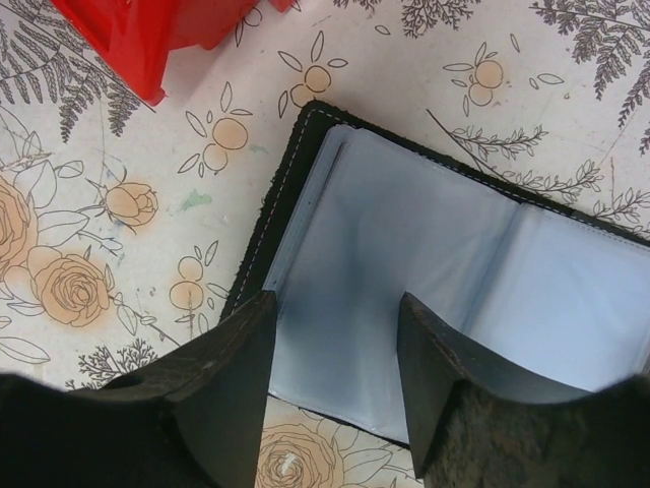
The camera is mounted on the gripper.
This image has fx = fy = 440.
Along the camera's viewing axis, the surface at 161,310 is 16.4 centimeters out.
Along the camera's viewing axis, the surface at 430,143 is 15.7 centimeters out.
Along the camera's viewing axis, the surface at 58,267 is 16.4 centimeters out.
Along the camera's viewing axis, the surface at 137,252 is 16.3 centimeters out.
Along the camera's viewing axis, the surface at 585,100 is 15.4 centimeters out.
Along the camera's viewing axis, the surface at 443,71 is 15.5 centimeters out.
